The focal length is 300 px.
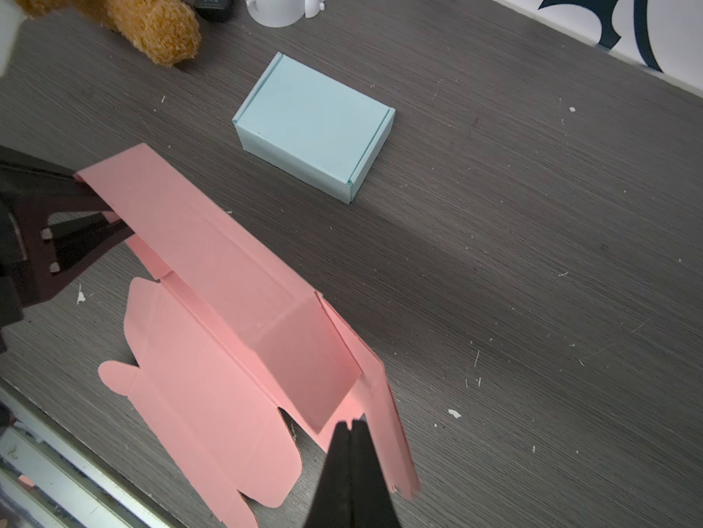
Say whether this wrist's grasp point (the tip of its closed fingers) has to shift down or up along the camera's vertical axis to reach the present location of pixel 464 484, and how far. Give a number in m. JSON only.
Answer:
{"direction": "down", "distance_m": 0.146}

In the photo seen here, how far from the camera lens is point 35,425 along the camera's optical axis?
0.290 meters

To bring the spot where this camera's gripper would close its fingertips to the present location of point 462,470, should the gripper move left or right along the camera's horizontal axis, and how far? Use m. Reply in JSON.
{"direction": "right", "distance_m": 0.109}

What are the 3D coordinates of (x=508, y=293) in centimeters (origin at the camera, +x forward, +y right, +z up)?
(32.6, 17.3, -3.1)

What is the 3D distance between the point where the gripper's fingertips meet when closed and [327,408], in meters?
0.044

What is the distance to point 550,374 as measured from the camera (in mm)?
306

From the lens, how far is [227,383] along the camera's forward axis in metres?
0.247

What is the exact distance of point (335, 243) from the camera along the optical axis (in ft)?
1.107

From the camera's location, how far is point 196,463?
0.913 ft

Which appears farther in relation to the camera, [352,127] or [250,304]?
[352,127]

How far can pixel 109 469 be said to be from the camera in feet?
0.942

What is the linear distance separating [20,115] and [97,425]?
1.244ft

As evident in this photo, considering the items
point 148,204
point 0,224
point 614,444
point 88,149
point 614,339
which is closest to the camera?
point 0,224

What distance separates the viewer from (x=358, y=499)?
0.063 m

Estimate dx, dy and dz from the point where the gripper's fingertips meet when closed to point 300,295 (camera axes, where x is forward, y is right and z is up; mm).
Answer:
(38, -22, 38)

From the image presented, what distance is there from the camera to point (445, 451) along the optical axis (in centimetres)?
28.8

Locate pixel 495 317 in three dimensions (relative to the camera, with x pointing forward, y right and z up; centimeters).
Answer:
(32.0, 15.6, -5.4)

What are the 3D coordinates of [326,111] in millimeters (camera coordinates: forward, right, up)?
(331, -28, 159)

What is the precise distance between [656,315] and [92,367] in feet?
1.982

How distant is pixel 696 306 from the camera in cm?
32.5

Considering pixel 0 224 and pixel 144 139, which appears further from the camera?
pixel 144 139

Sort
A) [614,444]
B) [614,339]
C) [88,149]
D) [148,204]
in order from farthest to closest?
[88,149] > [614,339] > [614,444] > [148,204]

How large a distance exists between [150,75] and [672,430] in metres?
0.712

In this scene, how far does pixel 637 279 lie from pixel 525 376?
0.171 m

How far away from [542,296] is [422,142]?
0.717 ft

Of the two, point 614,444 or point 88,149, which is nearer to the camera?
point 614,444

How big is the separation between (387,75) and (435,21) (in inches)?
4.40
